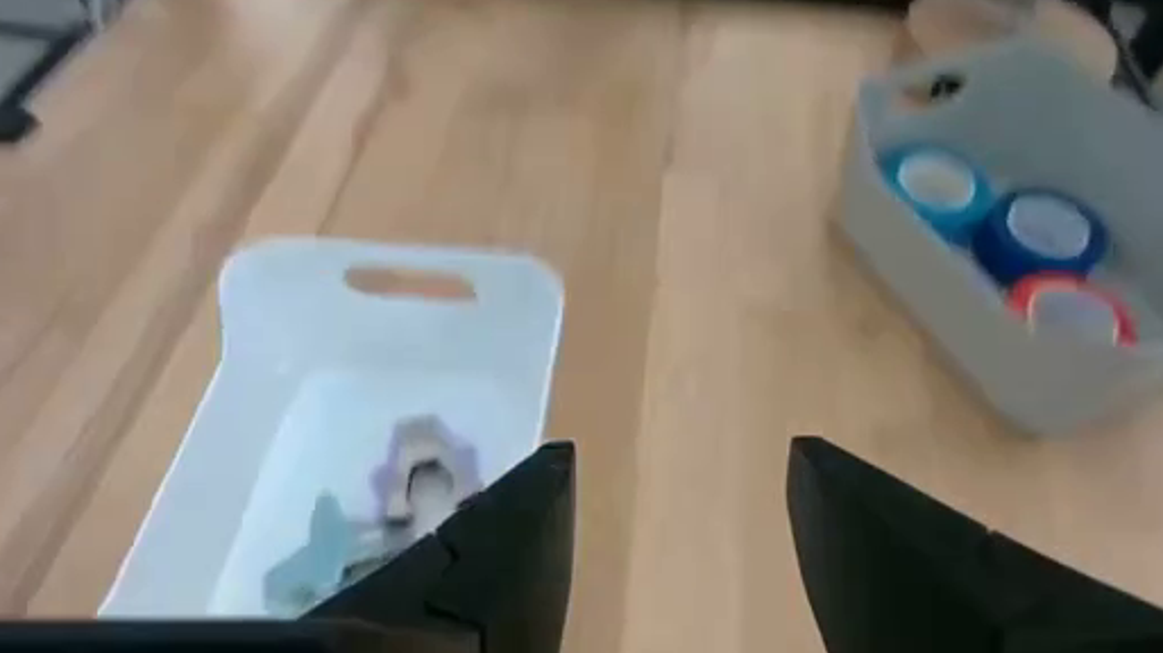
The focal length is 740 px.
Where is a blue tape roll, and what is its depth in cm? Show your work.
Pixel: (1041, 234)
Opposite edges: (972, 243), (1105, 227)
Span in the image = √((1105 - 972)² + (243 - 227)²) = 134 px
True span ≈ 7.0 cm
Depth = focal length · true span / span in the image = 740 · 7.0 / 134 = 38.7 cm
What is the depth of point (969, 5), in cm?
49.7
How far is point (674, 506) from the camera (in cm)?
32.0
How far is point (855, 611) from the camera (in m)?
0.08
